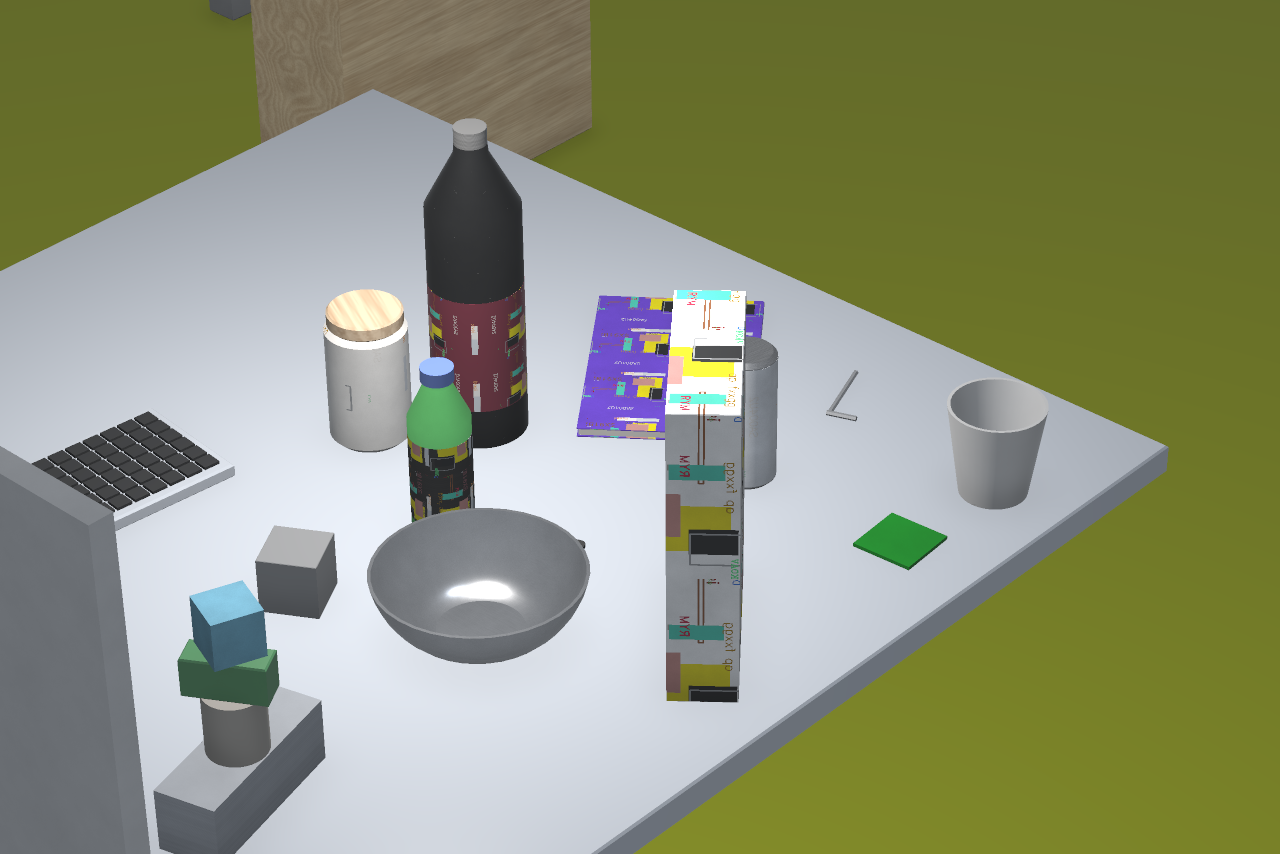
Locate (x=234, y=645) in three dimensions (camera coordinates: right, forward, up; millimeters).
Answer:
(-310, 2705, -167)

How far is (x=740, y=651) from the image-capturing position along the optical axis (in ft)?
9.77

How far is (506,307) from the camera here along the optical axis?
316.5 cm

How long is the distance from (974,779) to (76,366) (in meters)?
1.19

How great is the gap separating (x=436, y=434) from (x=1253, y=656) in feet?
4.75

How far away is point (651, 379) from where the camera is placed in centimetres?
331.5

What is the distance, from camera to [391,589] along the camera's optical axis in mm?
3000

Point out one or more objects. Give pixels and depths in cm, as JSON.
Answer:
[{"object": "block", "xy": [228, 625], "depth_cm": 269.3}, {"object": "cup", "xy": [995, 439], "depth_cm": 309.3}]

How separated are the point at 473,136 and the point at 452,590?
0.40 meters

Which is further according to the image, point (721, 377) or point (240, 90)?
point (240, 90)

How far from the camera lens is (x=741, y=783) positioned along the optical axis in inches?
156.15

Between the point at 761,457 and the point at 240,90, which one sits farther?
the point at 240,90

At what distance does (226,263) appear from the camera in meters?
3.52

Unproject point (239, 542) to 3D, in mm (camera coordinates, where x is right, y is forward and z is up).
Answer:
(-353, 3115, -102)

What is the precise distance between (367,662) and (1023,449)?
61.0cm

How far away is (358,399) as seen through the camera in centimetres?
319.4

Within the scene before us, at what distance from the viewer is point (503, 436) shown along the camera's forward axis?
323.6 cm
